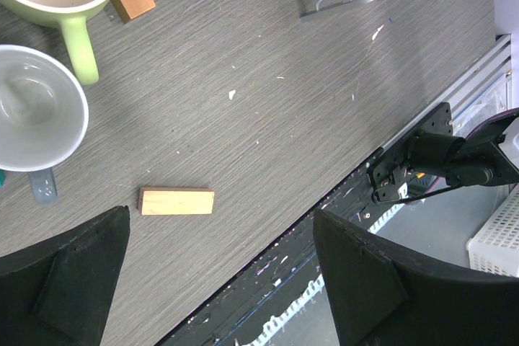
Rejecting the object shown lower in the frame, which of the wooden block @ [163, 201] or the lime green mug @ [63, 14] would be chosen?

The lime green mug.

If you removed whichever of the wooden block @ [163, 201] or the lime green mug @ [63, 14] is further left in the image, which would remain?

The wooden block.

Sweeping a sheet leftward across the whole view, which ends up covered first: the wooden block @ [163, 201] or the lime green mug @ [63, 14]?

The wooden block.

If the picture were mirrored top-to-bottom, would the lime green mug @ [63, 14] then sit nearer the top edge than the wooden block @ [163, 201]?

No.

